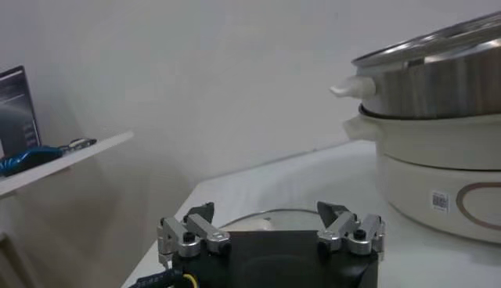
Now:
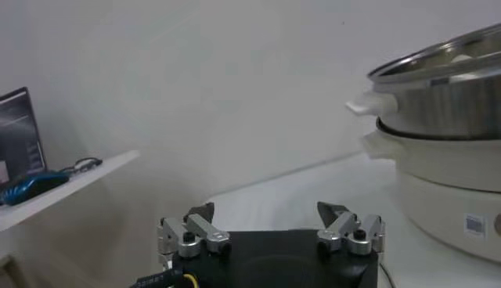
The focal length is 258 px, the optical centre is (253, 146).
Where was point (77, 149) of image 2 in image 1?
[74, 131]
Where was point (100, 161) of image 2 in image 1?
[94, 140]
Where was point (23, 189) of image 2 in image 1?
[17, 161]
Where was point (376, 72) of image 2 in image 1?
[361, 59]
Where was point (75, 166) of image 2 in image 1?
[70, 144]
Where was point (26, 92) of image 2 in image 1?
[22, 71]
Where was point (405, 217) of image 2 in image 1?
[383, 199]
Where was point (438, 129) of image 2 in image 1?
[410, 109]
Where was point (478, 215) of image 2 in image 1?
[443, 192]
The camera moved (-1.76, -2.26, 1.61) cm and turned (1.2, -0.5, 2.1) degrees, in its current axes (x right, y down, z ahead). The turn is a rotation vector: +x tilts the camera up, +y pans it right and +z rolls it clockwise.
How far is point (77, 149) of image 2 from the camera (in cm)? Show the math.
In image 1: (74, 131)
Lens distortion: small
With the camera's turn undone = (74, 131) rotated by (-1.2, 0.5, -2.1) degrees = (77, 143)
Parallax in y = 143 − 149 = -6 px, too small to triangulate
Depth by eye ≈ 78.5 cm
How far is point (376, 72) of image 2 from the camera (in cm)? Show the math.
In image 1: (361, 59)
Lens distortion: small
With the camera's turn undone = (361, 59) rotated by (-1.2, 0.5, -2.1) degrees = (360, 61)
Parallax in x = 360 − 376 = -16 px
Pixels from centre = 360 − 253 = 107 px
Depth = (focal length × move right − pixels from centre × move ahead) / parallax = (258 × (-1.76) − 107 × 1.61) / (-16) = (-454.08 − 172.27) / (-16) = -626.35 / (-16) = 39.1 cm
